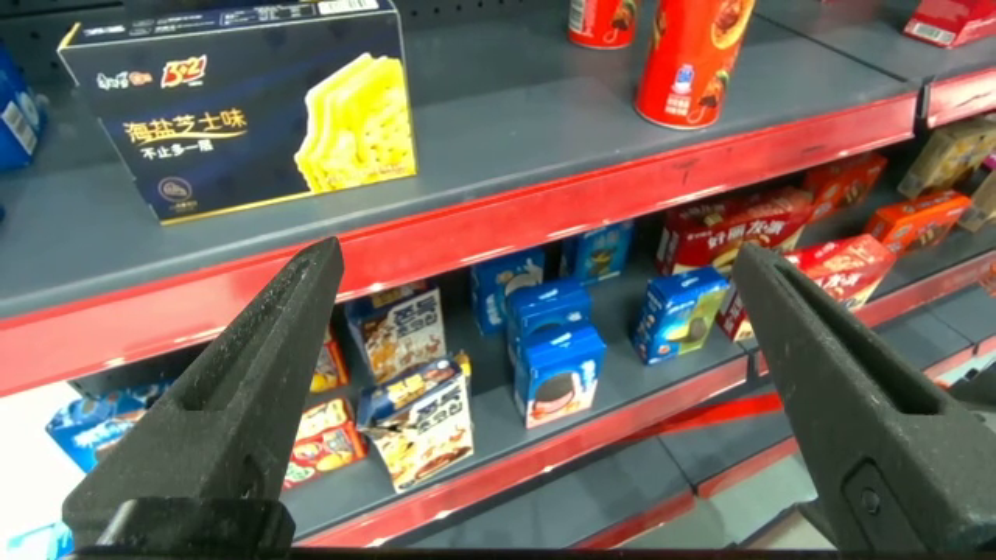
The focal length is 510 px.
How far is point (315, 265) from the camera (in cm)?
11.1
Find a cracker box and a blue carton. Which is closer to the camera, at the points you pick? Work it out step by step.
Cracker box: pixel (246, 98), depth ≈ 20.4 cm
Blue carton: pixel (596, 249), depth ≈ 77.5 cm
Comparison: 20.4 < 77.5
Answer: cracker box
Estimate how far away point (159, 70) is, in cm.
18.5
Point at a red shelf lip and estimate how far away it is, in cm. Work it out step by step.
Pixel: (959, 95)
Edges: (957, 78), (966, 115)
Size in the image = √((966 − 957)² + (115 − 78)²) = 38 px
True size ≈ 3.8 cm
Depth = focal length × true size / size in the image = 510 × 3.8 / 38 = 51.0 cm
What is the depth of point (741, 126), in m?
0.38
